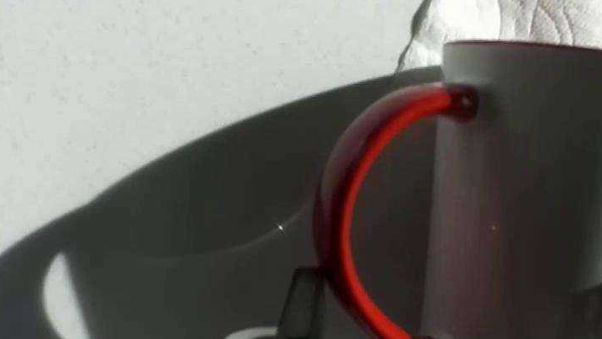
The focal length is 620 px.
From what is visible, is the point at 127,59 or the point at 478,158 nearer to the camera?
the point at 478,158

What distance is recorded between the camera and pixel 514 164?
0.143 meters

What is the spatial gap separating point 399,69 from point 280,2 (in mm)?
47

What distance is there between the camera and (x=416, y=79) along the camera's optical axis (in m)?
0.219

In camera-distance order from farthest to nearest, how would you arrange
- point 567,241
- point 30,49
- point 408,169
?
point 408,169 > point 30,49 > point 567,241

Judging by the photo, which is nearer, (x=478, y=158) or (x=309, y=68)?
(x=478, y=158)

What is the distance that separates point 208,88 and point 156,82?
16 mm

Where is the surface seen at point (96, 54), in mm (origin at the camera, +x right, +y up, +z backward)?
(-60, 34, -194)

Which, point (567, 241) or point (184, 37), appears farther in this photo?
point (184, 37)

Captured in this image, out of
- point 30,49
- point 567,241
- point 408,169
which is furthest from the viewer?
point 408,169

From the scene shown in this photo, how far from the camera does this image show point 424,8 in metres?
0.217

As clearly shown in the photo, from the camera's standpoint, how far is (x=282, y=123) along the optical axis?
0.209 metres

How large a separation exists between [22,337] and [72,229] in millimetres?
36

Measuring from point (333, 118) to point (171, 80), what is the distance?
0.053 m

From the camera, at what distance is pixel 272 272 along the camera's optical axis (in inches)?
8.41

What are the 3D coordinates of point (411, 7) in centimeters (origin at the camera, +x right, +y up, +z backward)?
(3.9, 5.6, -21.6)

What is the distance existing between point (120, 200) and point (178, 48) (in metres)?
0.050

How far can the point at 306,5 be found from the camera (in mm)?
207

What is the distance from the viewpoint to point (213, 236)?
0.680ft

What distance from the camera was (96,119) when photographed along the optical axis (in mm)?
195

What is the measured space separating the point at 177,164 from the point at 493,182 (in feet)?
0.334

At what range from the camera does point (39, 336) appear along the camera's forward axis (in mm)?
197

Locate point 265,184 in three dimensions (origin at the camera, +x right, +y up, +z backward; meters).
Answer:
(-0.012, -0.005, -0.210)
